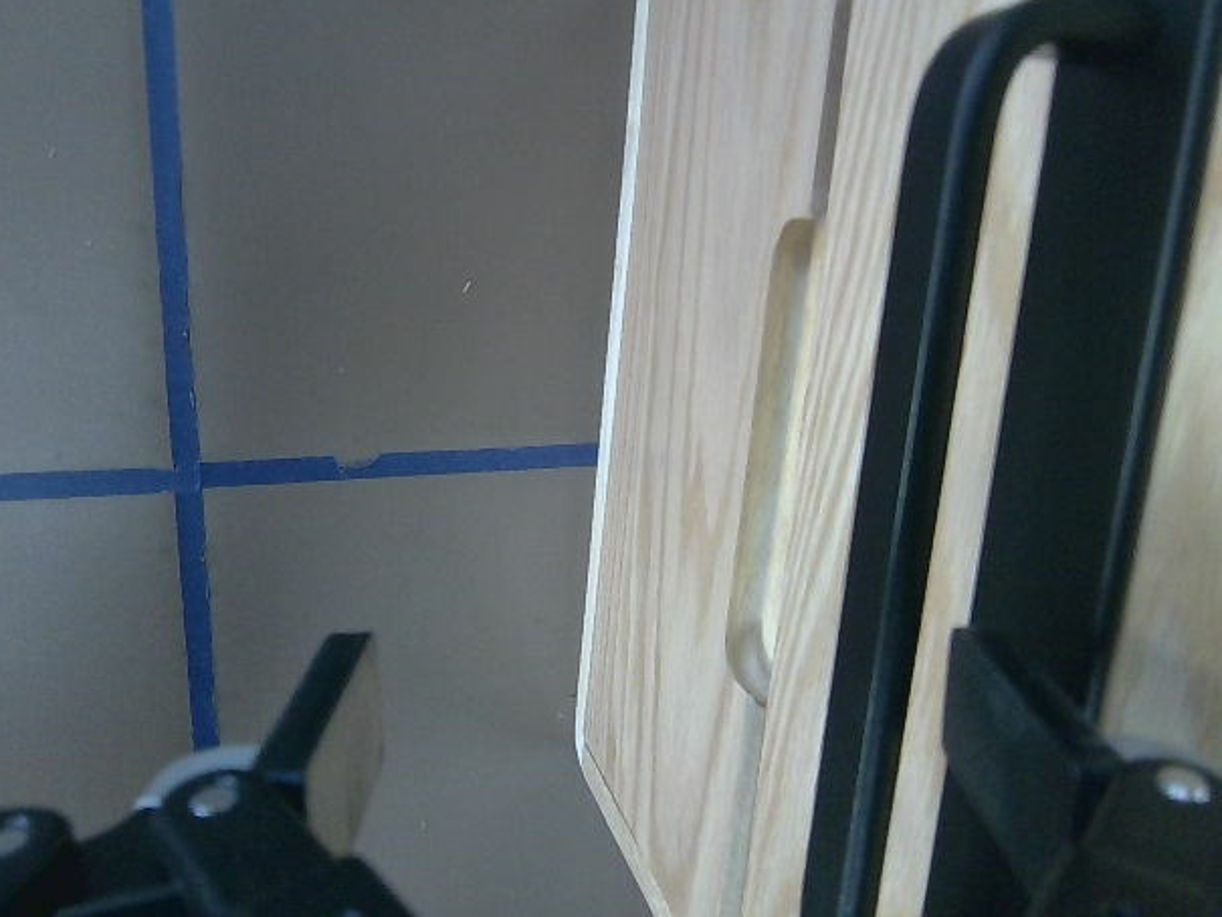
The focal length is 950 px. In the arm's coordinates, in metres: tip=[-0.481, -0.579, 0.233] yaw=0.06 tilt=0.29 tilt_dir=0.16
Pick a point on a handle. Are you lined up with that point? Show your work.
Handle: at (964, 87)
Going straight down, the gripper lands at: (468, 429)
Offset right in the picture ≈ 0.033 m
Offset up in the picture ≈ 0.088 m
Picture right, in the arm's axes = (cos(yaw), sin(yaw)) = (cos(0.06), sin(0.06)) = (0.998, 0.060)
Picture up, in the arm's axes = (-sin(yaw), cos(yaw)) = (-0.060, 0.998)
Move = offset right × picture right + offset up × picture up = 0.033 × (0.998, 0.060) + 0.088 × (-0.060, 0.998) = (0.028, 0.090) m
Goal = tip + move = (-0.481, -0.579) + (0.028, 0.090) = (-0.453, -0.489) m
Distance to move = √(0.028² + 0.090²) = 0.094 m
Lined up (within 0.02 m)? 0.094 ≥ 0.02, so no
